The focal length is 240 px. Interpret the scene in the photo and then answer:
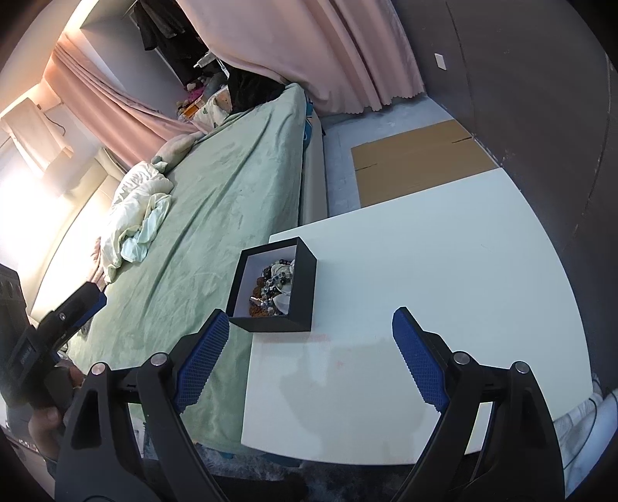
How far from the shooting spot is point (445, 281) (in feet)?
0.824

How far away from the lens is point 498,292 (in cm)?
20.6

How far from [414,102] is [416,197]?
1499 millimetres

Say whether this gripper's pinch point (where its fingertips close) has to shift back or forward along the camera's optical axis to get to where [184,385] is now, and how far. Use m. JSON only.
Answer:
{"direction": "back", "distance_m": 0.065}

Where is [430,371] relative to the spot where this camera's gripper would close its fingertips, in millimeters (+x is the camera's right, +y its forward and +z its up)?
(44, -58, -9)

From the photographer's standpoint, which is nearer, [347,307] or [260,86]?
[347,307]

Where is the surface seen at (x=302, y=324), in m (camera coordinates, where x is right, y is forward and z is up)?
(-0.009, 0.284, -0.096)

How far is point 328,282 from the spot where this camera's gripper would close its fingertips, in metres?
0.205

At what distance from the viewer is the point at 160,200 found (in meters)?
0.924

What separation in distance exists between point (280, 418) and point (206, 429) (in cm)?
14.7

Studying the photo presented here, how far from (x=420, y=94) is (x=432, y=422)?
1.914m

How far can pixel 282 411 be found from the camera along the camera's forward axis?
0.806ft

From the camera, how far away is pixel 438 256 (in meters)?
0.272

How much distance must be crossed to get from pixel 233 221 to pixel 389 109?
148.5 cm

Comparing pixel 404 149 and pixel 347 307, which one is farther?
pixel 404 149

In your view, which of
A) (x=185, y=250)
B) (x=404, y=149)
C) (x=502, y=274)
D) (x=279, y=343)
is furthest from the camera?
(x=404, y=149)

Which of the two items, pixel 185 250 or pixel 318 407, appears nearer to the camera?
pixel 318 407

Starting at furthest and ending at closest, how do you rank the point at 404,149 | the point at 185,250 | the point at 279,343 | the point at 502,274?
the point at 404,149 → the point at 185,250 → the point at 279,343 → the point at 502,274

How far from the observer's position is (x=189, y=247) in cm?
60.2

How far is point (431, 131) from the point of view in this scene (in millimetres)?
1096

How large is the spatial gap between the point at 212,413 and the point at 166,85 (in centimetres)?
267.1

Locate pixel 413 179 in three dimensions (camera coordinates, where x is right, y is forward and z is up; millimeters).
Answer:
(465, 970, 305)

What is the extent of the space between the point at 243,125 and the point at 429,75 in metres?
1.205

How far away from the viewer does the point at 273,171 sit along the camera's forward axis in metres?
0.635

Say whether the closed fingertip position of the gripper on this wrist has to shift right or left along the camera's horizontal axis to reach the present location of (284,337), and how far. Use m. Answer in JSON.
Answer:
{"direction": "left", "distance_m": 0.035}

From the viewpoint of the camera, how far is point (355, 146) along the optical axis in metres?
1.336

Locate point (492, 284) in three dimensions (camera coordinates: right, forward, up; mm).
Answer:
(214, 215, -43)
